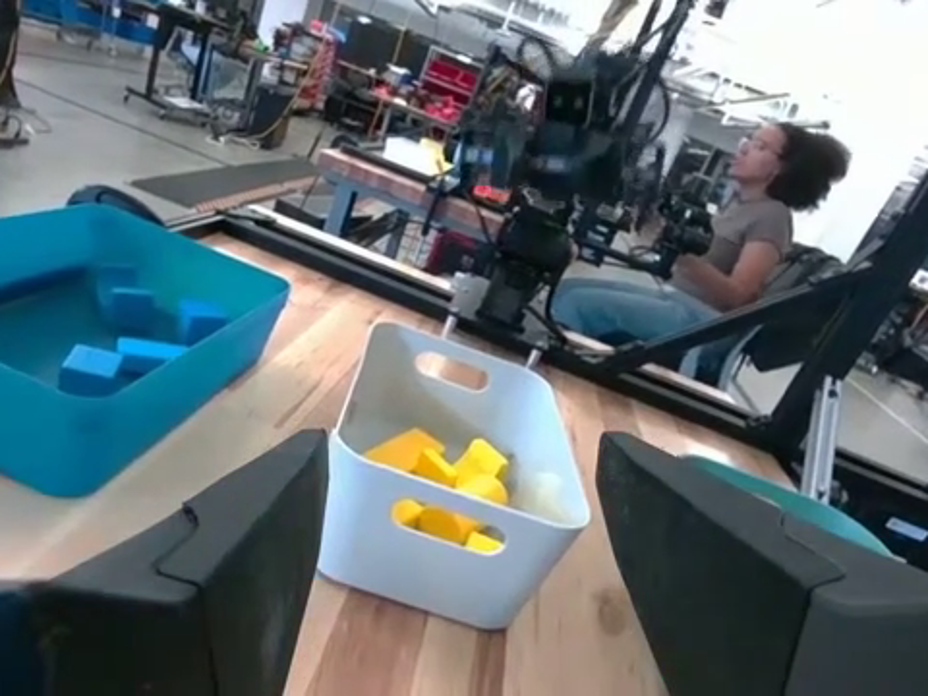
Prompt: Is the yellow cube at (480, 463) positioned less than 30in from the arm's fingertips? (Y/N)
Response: Y

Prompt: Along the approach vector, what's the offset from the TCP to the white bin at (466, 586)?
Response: Something like 6.4in.

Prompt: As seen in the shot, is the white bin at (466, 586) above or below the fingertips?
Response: In the shot, the white bin at (466, 586) is below the fingertips.

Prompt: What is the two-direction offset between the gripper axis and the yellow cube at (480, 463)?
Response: It's 1.3in to the right and 6.6in down in the gripper's frame.

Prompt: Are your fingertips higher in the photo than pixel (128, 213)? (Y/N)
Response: N.

